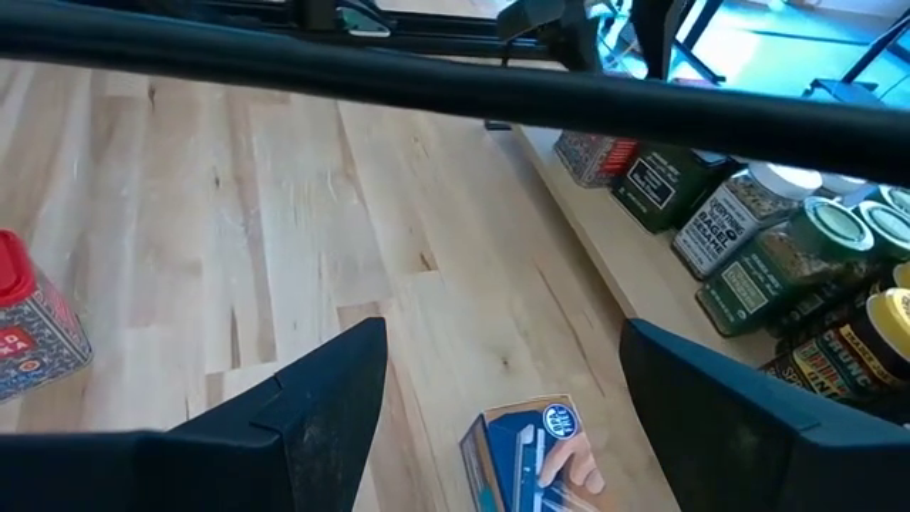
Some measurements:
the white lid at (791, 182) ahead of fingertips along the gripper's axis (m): 0.204
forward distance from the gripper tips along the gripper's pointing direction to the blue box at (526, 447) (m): 0.099
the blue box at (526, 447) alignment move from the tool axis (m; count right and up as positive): (0.023, -0.125)
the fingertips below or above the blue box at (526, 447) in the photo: above
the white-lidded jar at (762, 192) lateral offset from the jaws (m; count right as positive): 0.197
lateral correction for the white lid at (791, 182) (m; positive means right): 0.206
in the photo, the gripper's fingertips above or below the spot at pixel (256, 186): below
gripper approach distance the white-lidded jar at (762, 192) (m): 0.217
